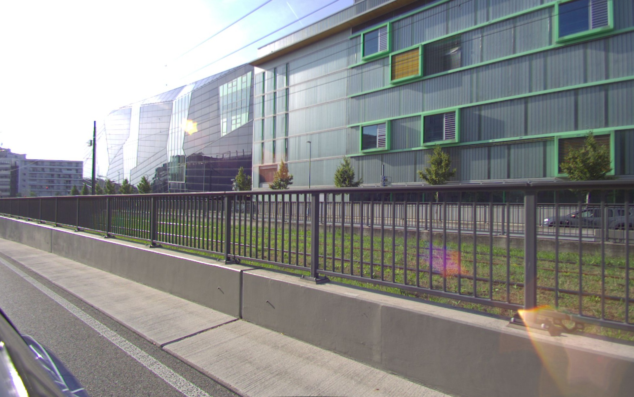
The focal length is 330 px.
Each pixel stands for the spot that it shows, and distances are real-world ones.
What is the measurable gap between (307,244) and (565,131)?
2755 cm

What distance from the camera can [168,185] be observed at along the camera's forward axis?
7169cm

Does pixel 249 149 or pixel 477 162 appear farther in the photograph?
pixel 249 149

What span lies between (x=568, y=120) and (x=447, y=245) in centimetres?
2446

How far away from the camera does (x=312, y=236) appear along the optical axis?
43.9ft

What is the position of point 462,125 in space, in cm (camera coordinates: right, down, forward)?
(1470, -686, 3223)

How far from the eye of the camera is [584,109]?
26.2 metres

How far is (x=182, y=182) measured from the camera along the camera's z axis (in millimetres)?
67430

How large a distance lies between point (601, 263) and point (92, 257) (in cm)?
1190

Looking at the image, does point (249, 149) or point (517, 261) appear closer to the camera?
point (517, 261)

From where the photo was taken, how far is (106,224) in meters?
7.92

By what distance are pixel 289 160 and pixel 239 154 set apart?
1161 cm

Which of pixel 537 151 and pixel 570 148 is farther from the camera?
pixel 537 151

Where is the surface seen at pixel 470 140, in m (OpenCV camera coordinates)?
(15.22, -5.34, 31.72)

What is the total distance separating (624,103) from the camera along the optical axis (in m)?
24.7

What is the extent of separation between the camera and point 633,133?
958 inches

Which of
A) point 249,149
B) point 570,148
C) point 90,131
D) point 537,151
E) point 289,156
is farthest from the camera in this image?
point 249,149

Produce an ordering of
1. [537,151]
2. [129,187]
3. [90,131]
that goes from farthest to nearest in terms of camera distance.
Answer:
[129,187] → [90,131] → [537,151]

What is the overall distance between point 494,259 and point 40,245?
1432 centimetres

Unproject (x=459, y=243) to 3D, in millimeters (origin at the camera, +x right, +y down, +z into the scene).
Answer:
(4910, 1479, 10960)

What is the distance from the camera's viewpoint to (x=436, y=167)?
28.3 metres

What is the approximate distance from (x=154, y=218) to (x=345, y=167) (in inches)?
1168

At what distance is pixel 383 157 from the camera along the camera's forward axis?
124 feet
